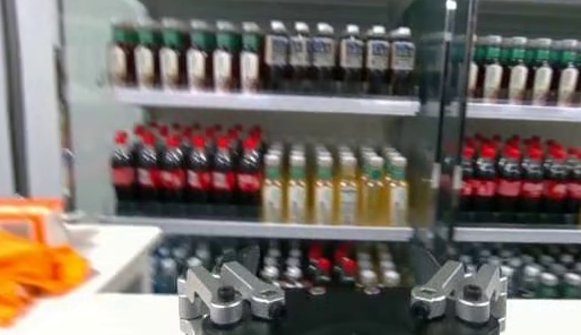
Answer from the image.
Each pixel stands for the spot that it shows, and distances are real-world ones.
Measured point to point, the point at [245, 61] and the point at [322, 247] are 24 inches apart.
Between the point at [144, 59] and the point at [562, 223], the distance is 51 inches.
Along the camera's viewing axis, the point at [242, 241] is 50 inches out.
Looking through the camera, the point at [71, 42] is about 39 inches away.
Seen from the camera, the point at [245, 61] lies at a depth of 40 inches.
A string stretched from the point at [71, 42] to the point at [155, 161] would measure 14 inches.
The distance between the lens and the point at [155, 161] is 41 inches.
